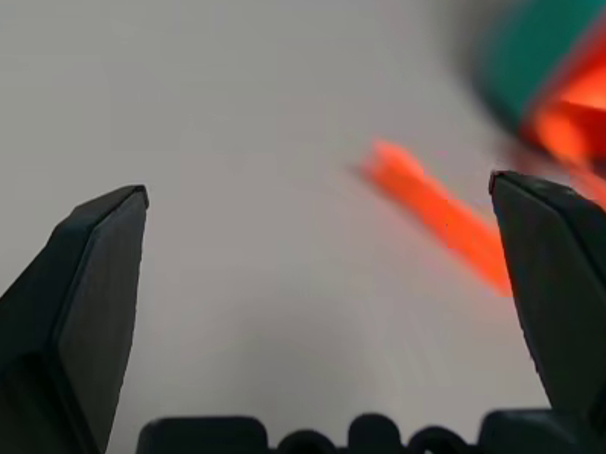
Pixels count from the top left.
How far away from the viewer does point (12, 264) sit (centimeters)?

18.5

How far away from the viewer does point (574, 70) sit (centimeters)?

30.4

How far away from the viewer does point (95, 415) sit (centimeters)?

8.9

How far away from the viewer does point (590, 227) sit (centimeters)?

9.2

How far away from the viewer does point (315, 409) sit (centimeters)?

20.3

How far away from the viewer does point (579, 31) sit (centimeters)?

29.9

